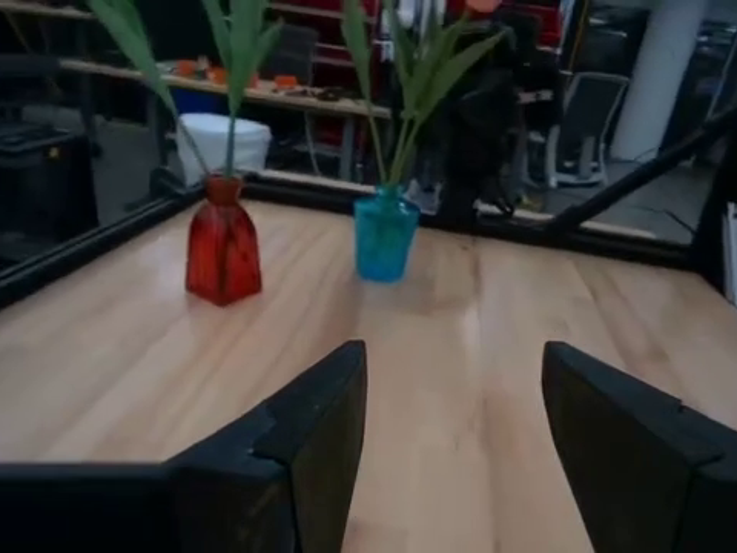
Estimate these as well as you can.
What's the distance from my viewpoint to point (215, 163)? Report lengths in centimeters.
250.6 cm
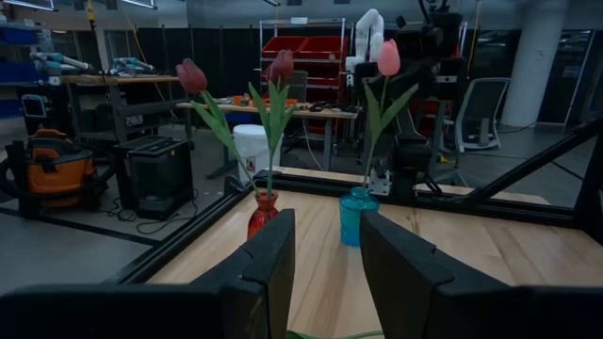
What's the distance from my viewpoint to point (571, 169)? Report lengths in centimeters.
335.3 cm
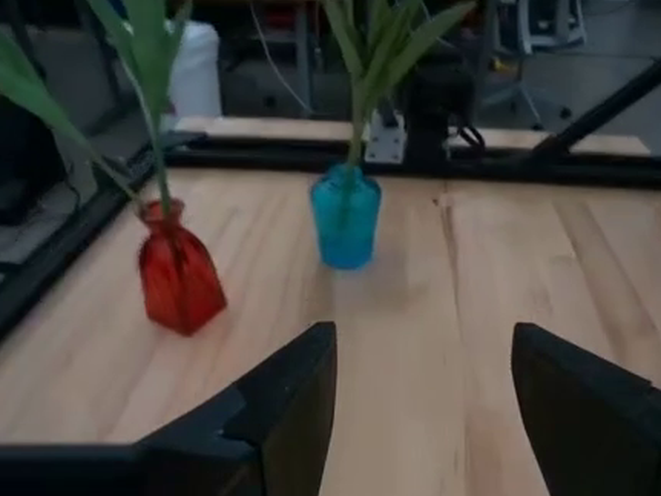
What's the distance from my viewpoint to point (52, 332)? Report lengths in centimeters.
45.7 cm
